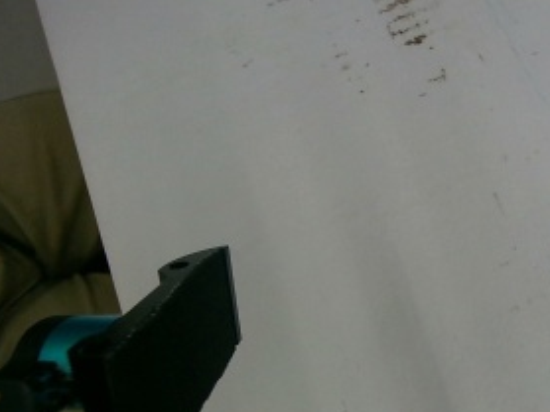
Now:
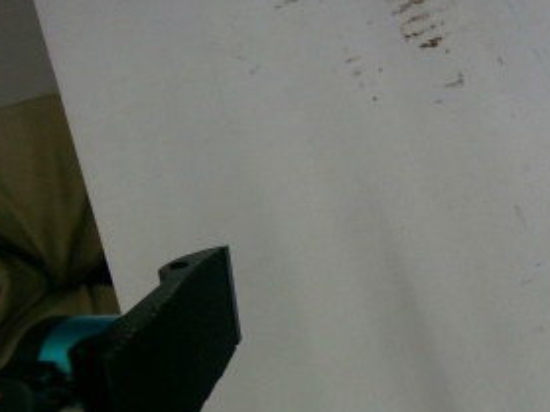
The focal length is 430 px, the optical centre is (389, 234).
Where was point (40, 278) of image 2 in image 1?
[32, 268]
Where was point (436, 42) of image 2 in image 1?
[420, 39]
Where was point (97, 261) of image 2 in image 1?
[93, 253]
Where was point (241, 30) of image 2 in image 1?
[234, 25]
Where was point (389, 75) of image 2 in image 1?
[375, 70]
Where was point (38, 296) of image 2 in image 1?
[30, 286]
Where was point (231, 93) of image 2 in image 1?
[224, 85]
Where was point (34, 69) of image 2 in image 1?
[25, 67]
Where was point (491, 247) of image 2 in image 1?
[471, 232]
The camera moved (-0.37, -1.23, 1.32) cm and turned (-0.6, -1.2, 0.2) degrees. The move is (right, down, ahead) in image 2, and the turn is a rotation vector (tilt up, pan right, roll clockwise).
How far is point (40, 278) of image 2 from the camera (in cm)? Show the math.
In image 1: (32, 268)
Lens distortion: small
Corrected for the turn = (32, 268) rotated by (0.6, 1.2, -0.2) degrees = (47, 264)
Shift in y = 264 − 278 = -14 px
Pixels from centre = 264 − 234 = 30 px
Depth = (focal length × move down − pixels from centre × move ahead) / shift = (430 × (-1.23) − 30 × 1.32) / (-14) = (-528.9 − 39.6) / (-14) = -568.5 / (-14) = 40.6 cm
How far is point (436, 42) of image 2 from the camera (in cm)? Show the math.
In image 1: (420, 39)
Lens distortion: small
Corrected for the turn = (420, 39) rotated by (0.6, 1.2, -0.2) degrees = (429, 33)
Shift in y = 33 − 42 = -9 px, too small to triangulate
Depth ≈ 28.7 cm
